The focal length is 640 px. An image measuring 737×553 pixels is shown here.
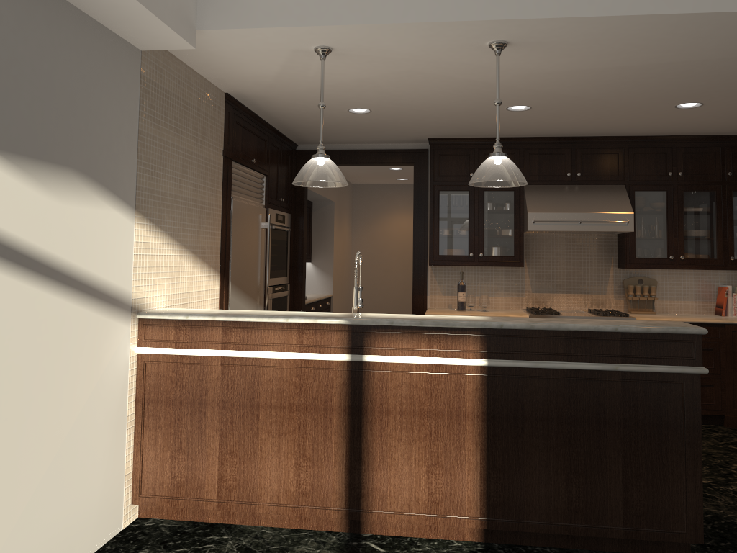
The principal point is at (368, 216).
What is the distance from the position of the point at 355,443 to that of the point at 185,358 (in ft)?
3.25

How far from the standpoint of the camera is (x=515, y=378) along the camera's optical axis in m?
3.12

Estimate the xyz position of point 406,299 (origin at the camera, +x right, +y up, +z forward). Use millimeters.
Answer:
(596, -1304, 10015)

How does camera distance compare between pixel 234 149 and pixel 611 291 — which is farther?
pixel 611 291

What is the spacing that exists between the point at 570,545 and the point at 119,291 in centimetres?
255

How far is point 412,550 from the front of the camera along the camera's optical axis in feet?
10.0

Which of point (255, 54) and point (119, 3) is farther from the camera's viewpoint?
point (255, 54)

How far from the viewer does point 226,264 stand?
467cm

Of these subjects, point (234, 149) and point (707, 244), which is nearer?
point (234, 149)

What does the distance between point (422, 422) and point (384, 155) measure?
3.84 metres

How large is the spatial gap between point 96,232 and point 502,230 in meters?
4.07

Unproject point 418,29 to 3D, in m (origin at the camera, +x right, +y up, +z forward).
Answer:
(0.26, 0.97, 3.31)

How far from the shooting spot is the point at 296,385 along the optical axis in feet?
10.7

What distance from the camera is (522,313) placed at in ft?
19.4

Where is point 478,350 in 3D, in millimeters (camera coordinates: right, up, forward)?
(544, -664, 3151)

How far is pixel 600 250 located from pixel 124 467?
4754 millimetres

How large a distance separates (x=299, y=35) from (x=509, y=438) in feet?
7.68

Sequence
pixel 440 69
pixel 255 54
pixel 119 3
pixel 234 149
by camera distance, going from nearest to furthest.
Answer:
pixel 119 3, pixel 255 54, pixel 440 69, pixel 234 149

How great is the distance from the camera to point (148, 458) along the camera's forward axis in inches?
131

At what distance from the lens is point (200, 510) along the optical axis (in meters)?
3.35

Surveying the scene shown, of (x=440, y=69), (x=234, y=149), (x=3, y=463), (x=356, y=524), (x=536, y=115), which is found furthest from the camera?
(x=536, y=115)

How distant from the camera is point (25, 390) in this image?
250 centimetres

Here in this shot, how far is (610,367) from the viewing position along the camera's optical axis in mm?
3038
